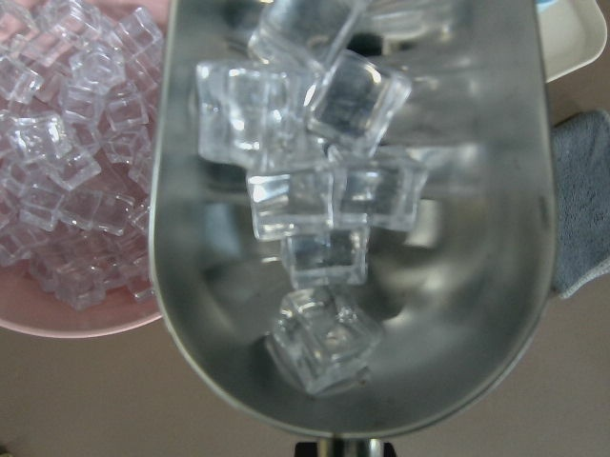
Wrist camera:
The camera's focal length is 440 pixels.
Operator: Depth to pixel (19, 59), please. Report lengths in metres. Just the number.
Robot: 0.260
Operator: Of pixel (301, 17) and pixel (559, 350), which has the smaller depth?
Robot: pixel (301, 17)
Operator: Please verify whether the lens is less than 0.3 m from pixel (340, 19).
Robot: Yes.
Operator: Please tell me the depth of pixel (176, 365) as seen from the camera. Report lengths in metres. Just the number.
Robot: 0.319
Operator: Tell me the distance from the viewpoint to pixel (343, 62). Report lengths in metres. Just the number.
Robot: 0.126
